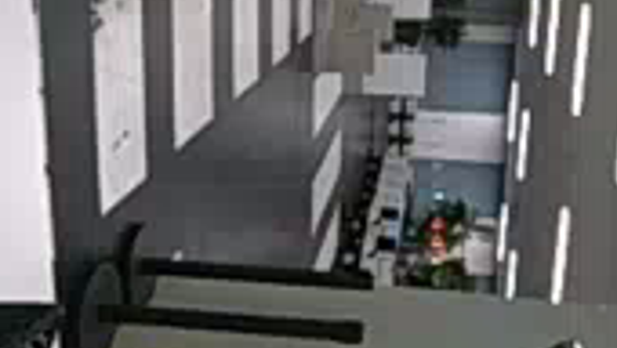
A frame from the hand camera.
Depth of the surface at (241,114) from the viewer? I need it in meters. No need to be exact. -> 4.4 metres.
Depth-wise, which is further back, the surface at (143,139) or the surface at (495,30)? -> The surface at (495,30).
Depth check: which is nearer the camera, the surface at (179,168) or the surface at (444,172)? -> The surface at (179,168).
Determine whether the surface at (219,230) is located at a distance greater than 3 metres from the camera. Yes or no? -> Yes.
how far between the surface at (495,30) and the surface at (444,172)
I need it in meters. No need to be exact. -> 2.7 metres.
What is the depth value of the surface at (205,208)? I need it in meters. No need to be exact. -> 3.9 metres.
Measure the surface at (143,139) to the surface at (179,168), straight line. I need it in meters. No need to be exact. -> 0.5 metres.
